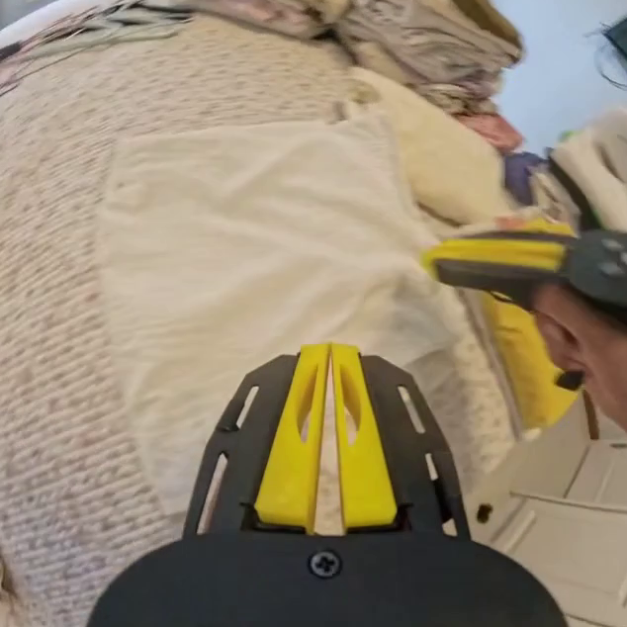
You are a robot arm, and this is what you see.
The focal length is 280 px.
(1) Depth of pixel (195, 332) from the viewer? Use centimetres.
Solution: 25.4
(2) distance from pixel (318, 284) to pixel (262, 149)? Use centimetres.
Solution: 20.8
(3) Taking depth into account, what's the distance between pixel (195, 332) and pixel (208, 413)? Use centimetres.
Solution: 7.7
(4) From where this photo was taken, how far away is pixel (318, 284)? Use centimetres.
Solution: 30.7
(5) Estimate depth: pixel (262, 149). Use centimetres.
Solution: 34.3
